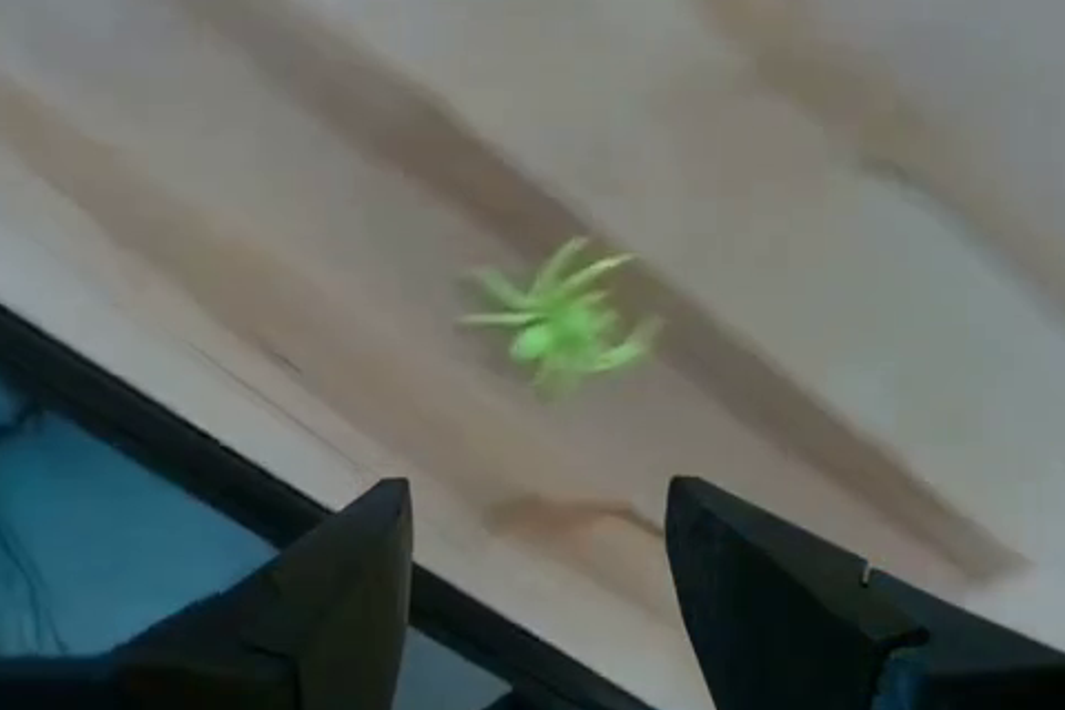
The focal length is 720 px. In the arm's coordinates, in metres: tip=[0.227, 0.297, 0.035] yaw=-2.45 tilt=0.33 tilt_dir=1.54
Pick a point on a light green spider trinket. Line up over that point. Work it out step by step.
Light green spider trinket: at (562, 320)
Spot straight below the gripper: (585, 361)
Gap right in the picture ≈ -0.005 m
Gap up in the picture ≈ 0.009 m
Picture right, in the arm's axes = (cos(yaw), sin(yaw)) = (cos(-2.45), sin(-2.45)) = (-0.770, -0.638)
Picture up, in the arm's axes = (-sin(yaw), cos(yaw)) = (0.638, -0.770)
Move = gap right * picture right + gap up * picture up = -0.005 * (-0.770, -0.638) + 0.009 * (0.638, -0.770) = (0.010, -0.004) m
Goal = tip + move = (0.227, 0.297) + (0.010, -0.004) = (0.237, 0.293) m
Length of the move = sqrt(0.010^2 + (-0.004)^2) = 0.011 m
Already lined up (within 0.02 m)? 0.011 < 0.02, so yes
